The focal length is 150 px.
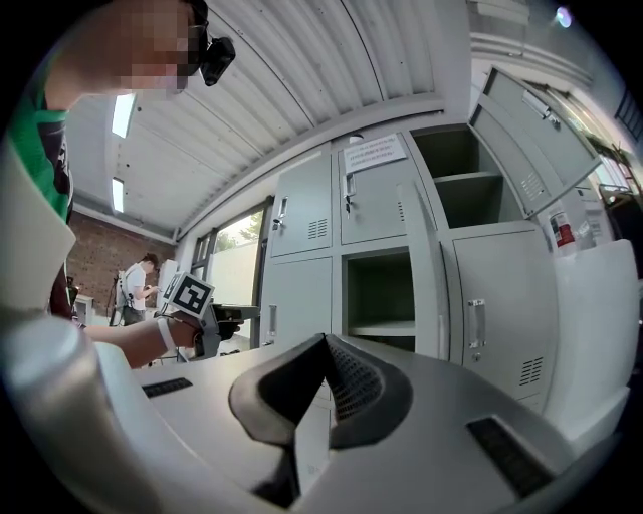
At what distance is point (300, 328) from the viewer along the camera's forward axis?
0.44 meters

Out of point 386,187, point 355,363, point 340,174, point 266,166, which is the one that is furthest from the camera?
point 266,166

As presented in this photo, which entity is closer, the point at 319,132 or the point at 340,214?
the point at 340,214

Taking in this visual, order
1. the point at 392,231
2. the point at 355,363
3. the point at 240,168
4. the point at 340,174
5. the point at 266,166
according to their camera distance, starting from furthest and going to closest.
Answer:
the point at 240,168 > the point at 266,166 > the point at 340,174 > the point at 392,231 > the point at 355,363

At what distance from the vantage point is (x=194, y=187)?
76.24 inches

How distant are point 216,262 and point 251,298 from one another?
1.39 metres

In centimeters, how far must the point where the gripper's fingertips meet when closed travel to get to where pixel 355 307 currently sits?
39.1

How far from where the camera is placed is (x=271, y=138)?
1395 millimetres

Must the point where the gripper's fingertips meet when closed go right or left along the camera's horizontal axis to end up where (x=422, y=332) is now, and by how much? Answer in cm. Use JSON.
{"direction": "right", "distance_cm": 9.3}

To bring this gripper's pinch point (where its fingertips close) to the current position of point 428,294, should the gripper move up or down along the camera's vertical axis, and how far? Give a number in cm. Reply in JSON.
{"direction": "up", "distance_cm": 2.3}

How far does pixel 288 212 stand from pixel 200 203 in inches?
119.28

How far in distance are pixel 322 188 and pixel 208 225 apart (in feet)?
10.62

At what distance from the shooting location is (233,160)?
1.61 meters

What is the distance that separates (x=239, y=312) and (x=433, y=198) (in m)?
0.55

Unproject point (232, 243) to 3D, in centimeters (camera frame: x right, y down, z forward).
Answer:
(-155.7, -28.7, 232.9)

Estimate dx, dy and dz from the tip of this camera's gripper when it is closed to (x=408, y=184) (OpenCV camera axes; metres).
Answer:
(0.101, -0.139, 0.041)

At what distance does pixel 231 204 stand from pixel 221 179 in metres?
0.42

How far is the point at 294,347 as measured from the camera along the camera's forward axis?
0.09m

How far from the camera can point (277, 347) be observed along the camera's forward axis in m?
0.09

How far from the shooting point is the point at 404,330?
1.088 feet

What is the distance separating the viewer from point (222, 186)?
2043mm

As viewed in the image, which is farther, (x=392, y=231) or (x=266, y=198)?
(x=266, y=198)

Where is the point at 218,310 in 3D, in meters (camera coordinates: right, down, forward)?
(-0.201, 0.095, 0.246)

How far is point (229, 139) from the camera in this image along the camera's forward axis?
1.31m

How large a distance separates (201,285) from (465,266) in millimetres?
545

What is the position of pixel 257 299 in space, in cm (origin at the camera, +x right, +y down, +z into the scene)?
(-75.9, 44.5, 160.9)

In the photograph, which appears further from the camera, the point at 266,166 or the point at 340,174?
the point at 266,166
